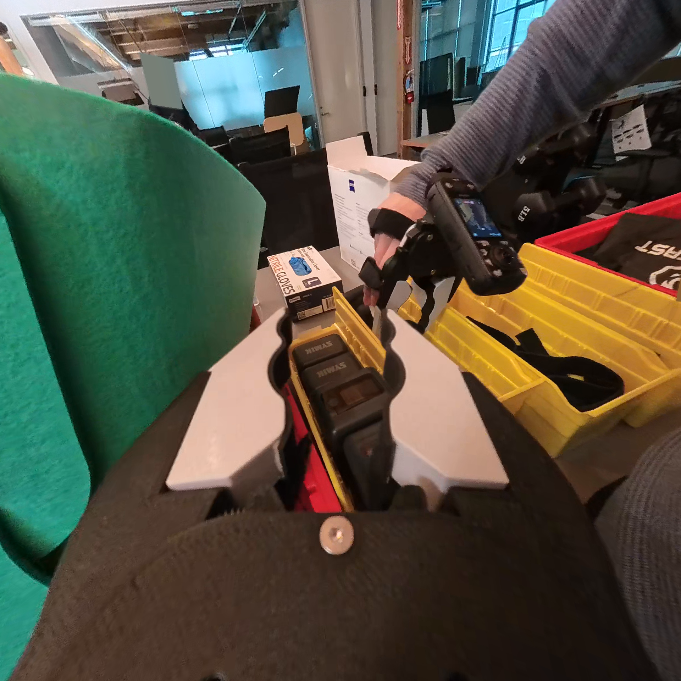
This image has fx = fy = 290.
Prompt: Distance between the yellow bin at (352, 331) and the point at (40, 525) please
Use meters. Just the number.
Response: 0.32

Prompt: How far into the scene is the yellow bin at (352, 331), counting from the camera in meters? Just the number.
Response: 0.39

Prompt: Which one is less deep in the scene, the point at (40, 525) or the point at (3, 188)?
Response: point at (3, 188)

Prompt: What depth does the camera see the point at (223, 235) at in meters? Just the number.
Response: 0.16

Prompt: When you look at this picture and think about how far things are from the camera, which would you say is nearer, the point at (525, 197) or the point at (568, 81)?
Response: point at (568, 81)

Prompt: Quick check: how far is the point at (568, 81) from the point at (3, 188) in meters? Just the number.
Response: 0.39

